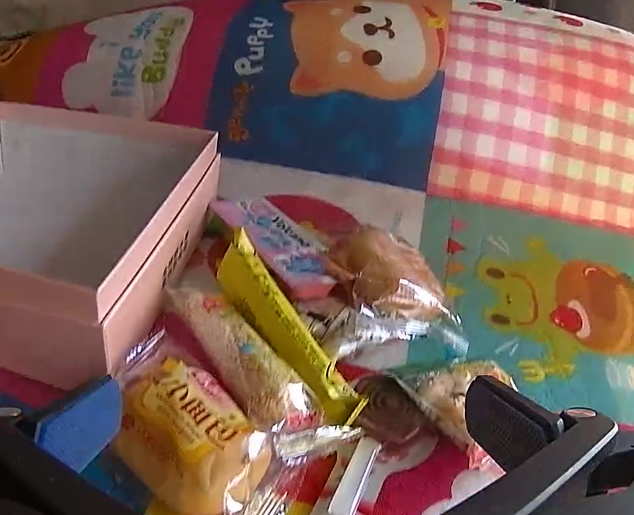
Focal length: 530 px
Input: Depth to the yellow packet located at (x=276, y=321), please.
Output: Maybe 0.266 metres.
Input: Along the viewing direction, how far away is the empty pink box located at (x=11, y=271)?
Output: Approximately 0.201 metres.
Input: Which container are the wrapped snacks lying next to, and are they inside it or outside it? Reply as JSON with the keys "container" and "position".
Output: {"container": "pink box", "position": "outside"}
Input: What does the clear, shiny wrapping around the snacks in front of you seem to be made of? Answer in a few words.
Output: Thin, see-through plastic film
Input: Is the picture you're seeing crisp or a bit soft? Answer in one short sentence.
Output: The picture is a bit soft, with fine details and small print blurred.
